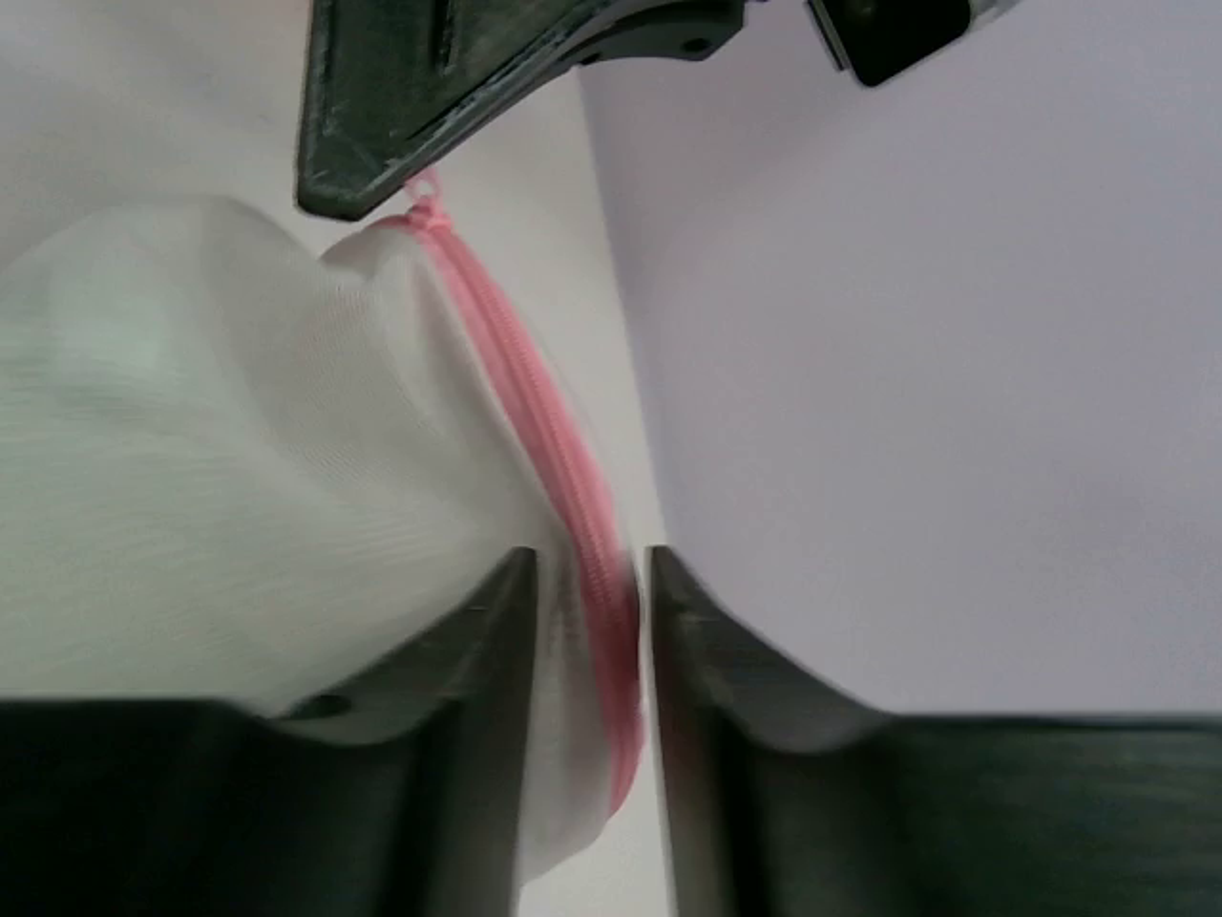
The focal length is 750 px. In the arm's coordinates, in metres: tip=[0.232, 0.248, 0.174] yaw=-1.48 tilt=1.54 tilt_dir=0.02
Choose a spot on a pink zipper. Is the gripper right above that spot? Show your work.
Pink zipper: pixel (608, 597)
Spot straight below the gripper: (101, 676)
Error right in the image ≈ -0.004 m
Error up in the image ≈ -0.010 m (as if seen from straight overhead; perspective puts the point's pixel above the landing spot)
Image right, in the arm's axes = (cos(yaw), sin(yaw)) = (cos(-1.48), sin(-1.48)) = (0.091, -0.996)
Image up, in the arm's axes = (-sin(yaw), cos(yaw)) = (0.996, 0.091)
Move = error right * image right + error up * image up = -0.004 * (0.091, -0.996) + (-0.010) * (0.996, 0.091) = (-0.010, 0.003) m
Goal = tip + move = (0.232, 0.248) + (-0.010, 0.003) = (0.222, 0.251) m
Length of the move = sqrt((-0.010)^2 + 0.003^2) = 0.010 m
Lined up (within 0.02 m)? 0.010 < 0.02, so yes
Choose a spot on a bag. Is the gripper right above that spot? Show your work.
Bag: pixel (273, 453)
Spot straight below the gripper: (101, 676)
Error right in the image ≈ 0.011 m
Error up in the image ≈ 0.072 m
Image right, in the arm's axes = (cos(yaw), sin(yaw)) = (cos(-1.48), sin(-1.48)) = (0.091, -0.996)
Image up, in the arm's axes = (-sin(yaw), cos(yaw)) = (0.996, 0.091)
Move = error right * image right + error up * image up = 0.011 * (0.091, -0.996) + 0.072 * (0.996, 0.091) = (0.073, -0.004) m
Goal = tip + move = (0.232, 0.248) + (0.073, -0.004) = (0.305, 0.244) m
Length of the move = sqrt(0.073^2 + (-0.004)^2) = 0.073 m
Lined up (within 0.02 m)? 0.073 >= 0.02, so no
